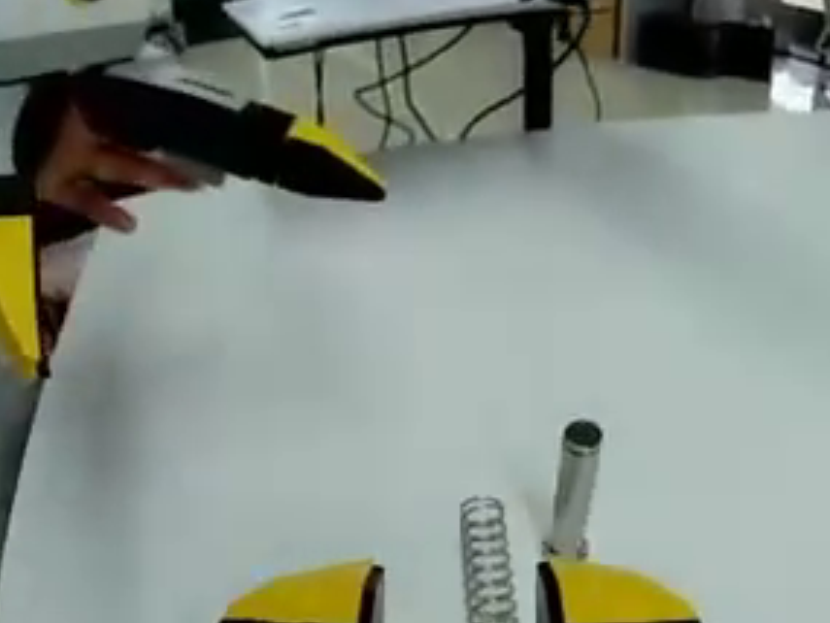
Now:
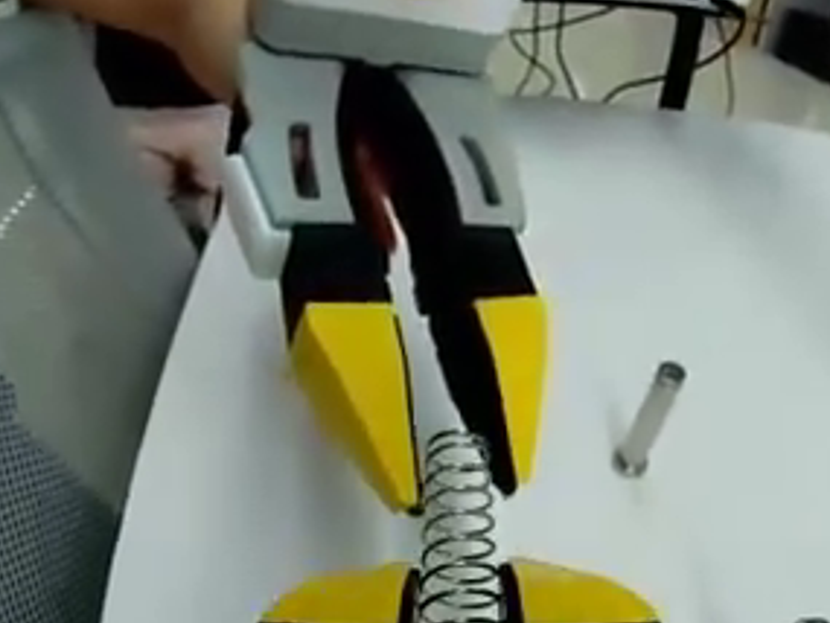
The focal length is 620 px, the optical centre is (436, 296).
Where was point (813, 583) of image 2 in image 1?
[828, 617]
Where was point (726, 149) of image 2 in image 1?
[603, 156]
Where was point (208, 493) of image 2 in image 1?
out of view
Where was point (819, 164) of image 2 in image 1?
[706, 146]
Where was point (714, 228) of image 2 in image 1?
[606, 240]
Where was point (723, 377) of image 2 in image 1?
[654, 403]
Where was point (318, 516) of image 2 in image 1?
out of view
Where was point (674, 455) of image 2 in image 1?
[616, 515]
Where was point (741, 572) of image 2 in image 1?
out of view
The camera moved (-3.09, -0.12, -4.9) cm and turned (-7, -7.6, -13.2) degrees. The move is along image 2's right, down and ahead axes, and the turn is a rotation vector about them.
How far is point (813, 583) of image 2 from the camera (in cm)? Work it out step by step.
Same point in image 1: (828, 617)
Lens distortion: too large to triangulate
Depth ≈ 20.1 cm
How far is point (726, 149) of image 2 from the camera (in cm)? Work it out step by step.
Same point in image 1: (603, 156)
Lens distortion: too large to triangulate
Depth ≈ 54.2 cm
